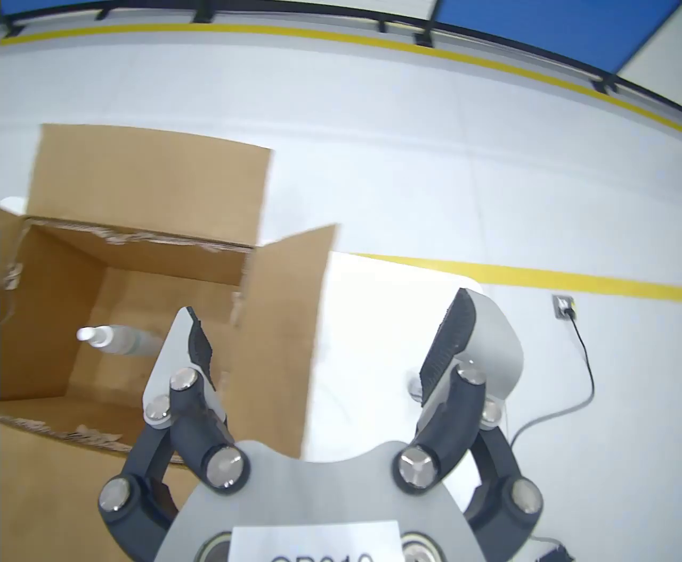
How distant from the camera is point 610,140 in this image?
156.9 cm

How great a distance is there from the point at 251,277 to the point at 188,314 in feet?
0.597

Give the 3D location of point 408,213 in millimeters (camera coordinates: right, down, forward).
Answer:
(327, -296, 1189)

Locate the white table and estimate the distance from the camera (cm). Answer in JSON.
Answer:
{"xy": [373, 330], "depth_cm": 43.7}

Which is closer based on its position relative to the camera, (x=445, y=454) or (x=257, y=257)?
(x=445, y=454)

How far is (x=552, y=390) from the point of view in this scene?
1000 millimetres

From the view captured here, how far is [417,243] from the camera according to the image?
3.744 ft

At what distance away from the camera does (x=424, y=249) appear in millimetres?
1136

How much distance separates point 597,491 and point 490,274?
0.929m

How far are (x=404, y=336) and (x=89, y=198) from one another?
1.562ft

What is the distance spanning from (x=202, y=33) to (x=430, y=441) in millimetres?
2391

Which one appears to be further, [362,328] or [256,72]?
[256,72]

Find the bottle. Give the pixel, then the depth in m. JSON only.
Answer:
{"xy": [114, 341], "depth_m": 0.295}

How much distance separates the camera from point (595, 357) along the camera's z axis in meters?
1.068

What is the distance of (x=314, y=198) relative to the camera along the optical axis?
1.162 m

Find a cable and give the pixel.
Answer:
(588, 369)

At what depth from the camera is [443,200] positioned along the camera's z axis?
1236 mm

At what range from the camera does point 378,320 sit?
44.3 centimetres

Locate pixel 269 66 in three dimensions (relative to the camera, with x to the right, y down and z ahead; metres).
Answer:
(-0.415, -1.270, 1.465)
